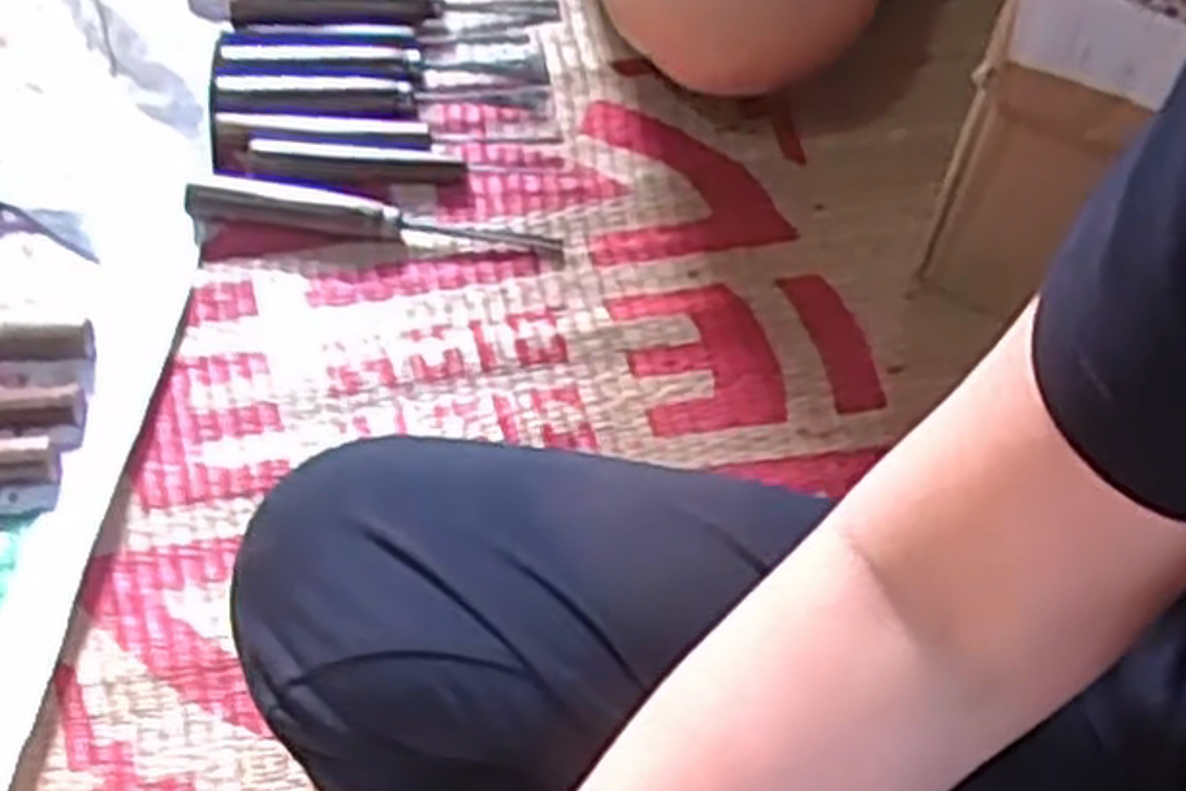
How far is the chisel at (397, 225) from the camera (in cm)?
63.8
